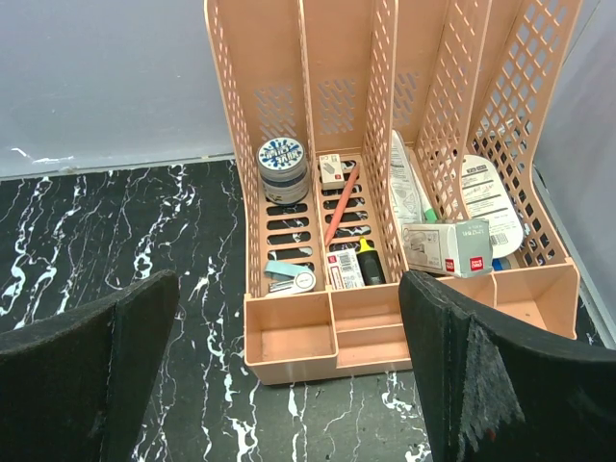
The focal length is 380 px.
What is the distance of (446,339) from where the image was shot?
4.06 inches

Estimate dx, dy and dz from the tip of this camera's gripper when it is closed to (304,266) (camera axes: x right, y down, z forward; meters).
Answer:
(0.003, 0.023, 0.330)

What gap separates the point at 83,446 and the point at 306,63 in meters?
0.326

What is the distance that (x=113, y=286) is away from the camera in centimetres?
48.2

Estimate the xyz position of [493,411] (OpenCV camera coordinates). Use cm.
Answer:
(3.9, 3.7, 7.9)

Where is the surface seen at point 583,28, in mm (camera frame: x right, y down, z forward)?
(348, -261, 475)

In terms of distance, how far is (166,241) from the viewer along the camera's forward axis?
0.515 m

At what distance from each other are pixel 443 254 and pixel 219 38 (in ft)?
0.976

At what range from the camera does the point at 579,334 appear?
419mm

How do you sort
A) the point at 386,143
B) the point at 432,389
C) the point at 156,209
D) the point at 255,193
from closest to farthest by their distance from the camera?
the point at 432,389
the point at 386,143
the point at 255,193
the point at 156,209

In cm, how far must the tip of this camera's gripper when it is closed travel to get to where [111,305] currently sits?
6.7

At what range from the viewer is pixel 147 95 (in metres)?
0.530

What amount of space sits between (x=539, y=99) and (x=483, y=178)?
12.1 centimetres

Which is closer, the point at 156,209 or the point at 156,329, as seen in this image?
the point at 156,329

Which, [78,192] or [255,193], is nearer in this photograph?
[255,193]

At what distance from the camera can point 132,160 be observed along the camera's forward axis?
23.57 inches

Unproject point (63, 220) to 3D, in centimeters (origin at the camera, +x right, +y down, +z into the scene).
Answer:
(-35.6, -2.0, 54.4)

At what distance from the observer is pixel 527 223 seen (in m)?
0.434

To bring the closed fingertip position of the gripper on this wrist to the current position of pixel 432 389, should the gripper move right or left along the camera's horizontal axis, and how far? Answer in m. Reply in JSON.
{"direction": "right", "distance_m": 0.046}

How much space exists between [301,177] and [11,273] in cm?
40.9

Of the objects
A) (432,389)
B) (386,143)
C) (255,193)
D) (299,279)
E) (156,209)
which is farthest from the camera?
(156,209)

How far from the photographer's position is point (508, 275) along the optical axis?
0.372 metres

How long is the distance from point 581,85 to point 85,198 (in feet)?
2.315

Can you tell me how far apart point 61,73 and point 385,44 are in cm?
42.3

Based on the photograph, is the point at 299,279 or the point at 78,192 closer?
the point at 299,279

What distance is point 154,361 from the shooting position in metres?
0.123

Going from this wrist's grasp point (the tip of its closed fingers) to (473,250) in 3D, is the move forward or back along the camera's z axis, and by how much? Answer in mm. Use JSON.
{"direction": "forward", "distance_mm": 204}
